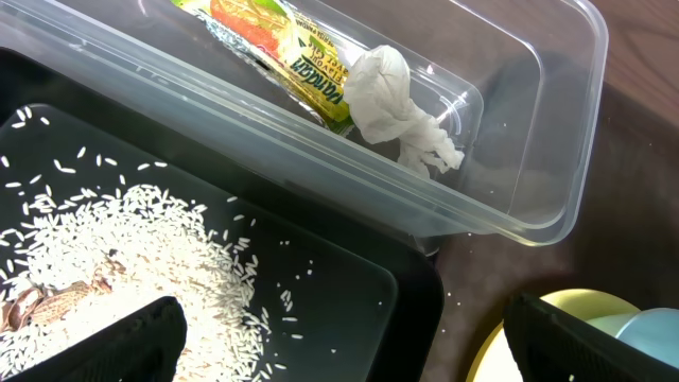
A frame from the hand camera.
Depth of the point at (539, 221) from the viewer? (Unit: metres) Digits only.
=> 0.14
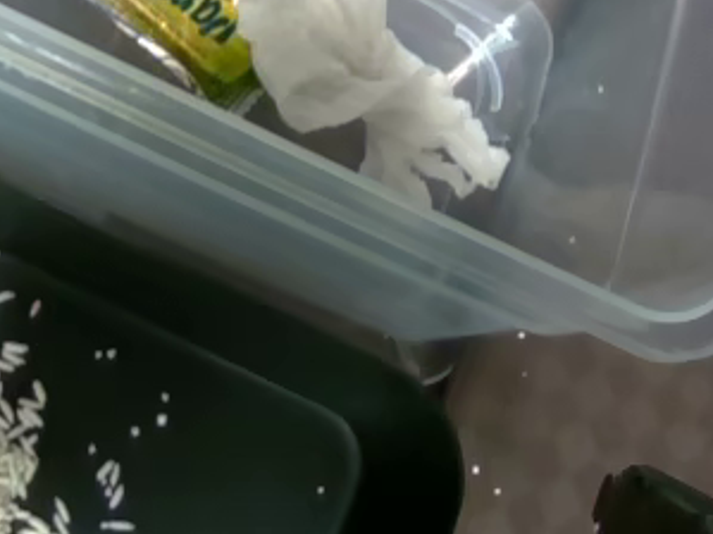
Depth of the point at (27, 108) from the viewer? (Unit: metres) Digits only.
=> 0.14
